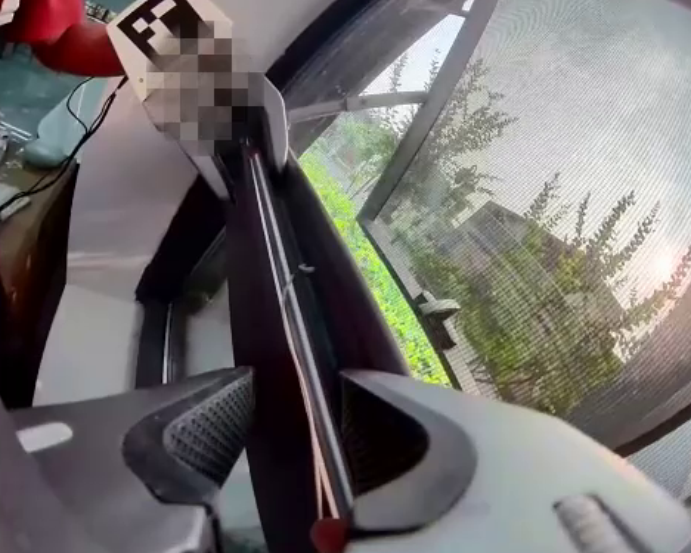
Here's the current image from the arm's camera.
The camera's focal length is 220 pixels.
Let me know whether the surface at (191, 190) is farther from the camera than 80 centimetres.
No
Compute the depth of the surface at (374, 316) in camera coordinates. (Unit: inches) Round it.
4
